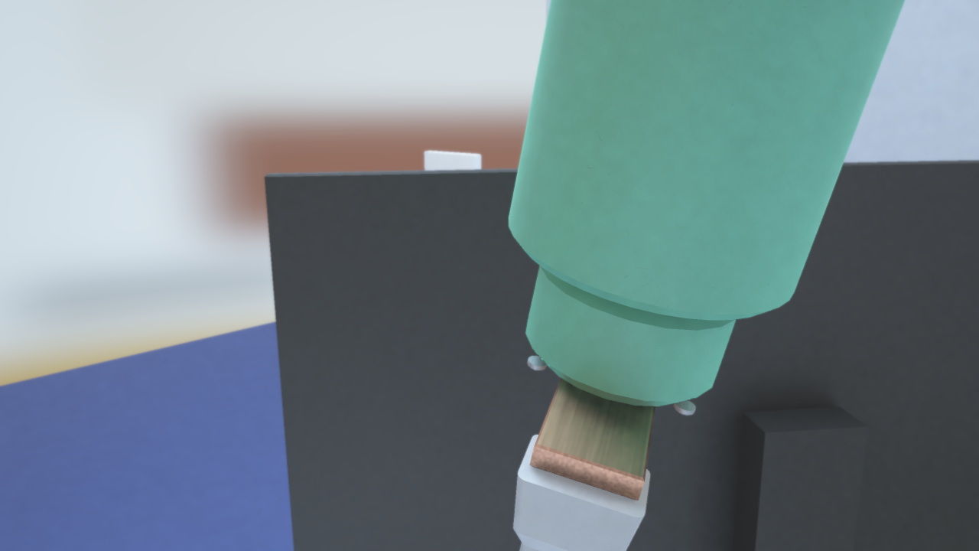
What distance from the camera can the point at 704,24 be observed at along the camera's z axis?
0.430 ft

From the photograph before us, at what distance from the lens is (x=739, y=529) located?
40.4 cm

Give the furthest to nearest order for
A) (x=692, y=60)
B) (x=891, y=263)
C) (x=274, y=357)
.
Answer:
(x=274, y=357), (x=891, y=263), (x=692, y=60)

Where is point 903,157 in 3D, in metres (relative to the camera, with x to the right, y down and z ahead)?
(1.765, -0.503, 3.145)

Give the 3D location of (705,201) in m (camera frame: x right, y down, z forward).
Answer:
(0.042, -0.014, 0.143)

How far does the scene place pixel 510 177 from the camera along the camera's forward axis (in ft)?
1.154

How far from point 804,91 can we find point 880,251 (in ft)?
0.943

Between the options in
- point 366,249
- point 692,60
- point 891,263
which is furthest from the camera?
point 891,263

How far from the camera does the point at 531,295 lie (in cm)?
36.7

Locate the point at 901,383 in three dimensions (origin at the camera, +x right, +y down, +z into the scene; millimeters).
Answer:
(225, 59, 403)

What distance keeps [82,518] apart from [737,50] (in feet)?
9.370

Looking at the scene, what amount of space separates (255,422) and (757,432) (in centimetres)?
308.6

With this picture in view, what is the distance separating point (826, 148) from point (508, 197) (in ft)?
0.711

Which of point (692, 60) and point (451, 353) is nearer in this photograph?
point (692, 60)

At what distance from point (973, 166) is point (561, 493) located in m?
0.340

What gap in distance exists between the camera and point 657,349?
0.164 meters

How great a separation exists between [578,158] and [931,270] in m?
0.321

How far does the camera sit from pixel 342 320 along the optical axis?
14.11 inches

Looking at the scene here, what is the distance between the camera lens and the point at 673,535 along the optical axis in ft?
1.340

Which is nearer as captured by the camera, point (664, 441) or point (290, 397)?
point (290, 397)

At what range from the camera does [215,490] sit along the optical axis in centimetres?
264.0

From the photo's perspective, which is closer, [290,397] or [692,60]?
[692,60]

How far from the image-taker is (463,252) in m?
0.357
